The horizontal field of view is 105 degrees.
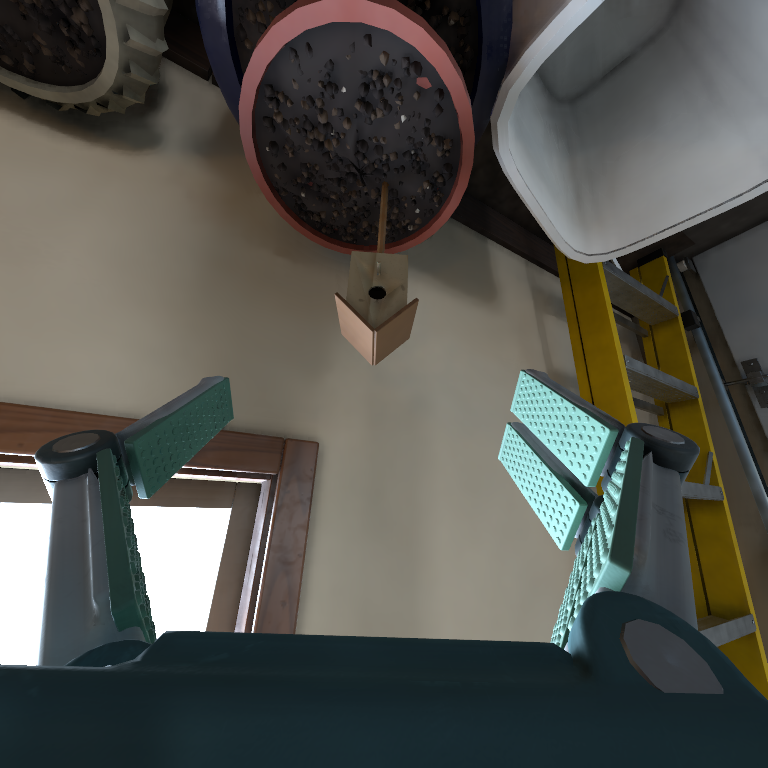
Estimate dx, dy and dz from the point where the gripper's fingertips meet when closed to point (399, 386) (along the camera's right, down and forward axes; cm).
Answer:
(3.9, -0.9, 44.9)

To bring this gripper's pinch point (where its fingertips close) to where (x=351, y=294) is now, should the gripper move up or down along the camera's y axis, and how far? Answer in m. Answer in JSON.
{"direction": "up", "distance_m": 0.109}

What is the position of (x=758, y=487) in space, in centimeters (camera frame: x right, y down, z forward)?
(107.7, 29.8, 84.6)

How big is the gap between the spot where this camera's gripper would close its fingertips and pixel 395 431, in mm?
421

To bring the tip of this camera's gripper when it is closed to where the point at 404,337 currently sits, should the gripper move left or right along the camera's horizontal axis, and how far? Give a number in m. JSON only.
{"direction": "right", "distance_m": 0.032}

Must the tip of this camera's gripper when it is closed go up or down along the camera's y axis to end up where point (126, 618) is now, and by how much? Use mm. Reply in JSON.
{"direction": "down", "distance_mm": 32}

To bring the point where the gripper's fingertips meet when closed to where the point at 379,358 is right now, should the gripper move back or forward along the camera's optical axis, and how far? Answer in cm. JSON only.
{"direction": "forward", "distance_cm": 18.0}

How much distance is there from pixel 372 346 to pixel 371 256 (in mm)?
105

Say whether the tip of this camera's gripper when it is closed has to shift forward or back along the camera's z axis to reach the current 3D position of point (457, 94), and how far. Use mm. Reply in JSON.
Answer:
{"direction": "forward", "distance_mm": 146}

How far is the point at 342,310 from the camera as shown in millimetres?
317

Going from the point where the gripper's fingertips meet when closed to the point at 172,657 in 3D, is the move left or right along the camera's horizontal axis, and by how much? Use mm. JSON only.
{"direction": "left", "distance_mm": 21}

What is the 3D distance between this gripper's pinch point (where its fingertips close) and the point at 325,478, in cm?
36.5

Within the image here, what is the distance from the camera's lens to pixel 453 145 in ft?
1.238

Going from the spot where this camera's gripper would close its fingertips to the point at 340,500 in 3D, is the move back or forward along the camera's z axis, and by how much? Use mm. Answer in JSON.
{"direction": "forward", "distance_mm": 322}

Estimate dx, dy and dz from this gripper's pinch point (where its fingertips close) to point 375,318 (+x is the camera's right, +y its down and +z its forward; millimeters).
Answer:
(-2, -82, 129)

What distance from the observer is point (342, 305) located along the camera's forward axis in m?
0.307

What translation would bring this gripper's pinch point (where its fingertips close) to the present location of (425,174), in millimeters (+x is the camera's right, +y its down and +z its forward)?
(64, -304, 232)

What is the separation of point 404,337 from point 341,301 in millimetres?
96

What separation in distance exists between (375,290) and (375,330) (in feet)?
0.404

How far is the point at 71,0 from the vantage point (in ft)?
1.093
